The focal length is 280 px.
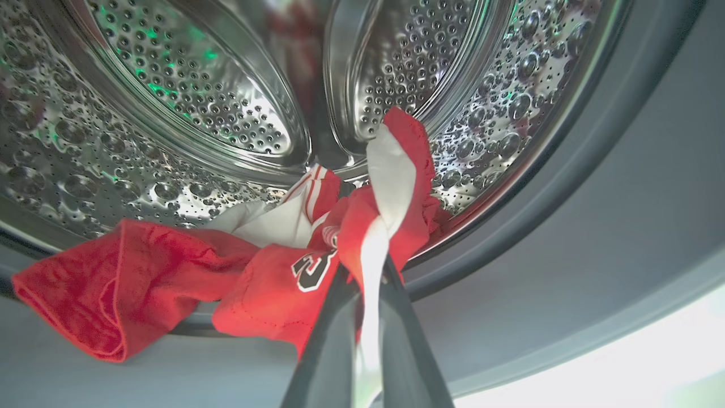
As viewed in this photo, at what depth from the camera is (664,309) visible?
0.359 feet

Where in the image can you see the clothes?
[142,277]

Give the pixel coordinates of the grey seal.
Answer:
[567, 187]

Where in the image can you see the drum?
(187,85)
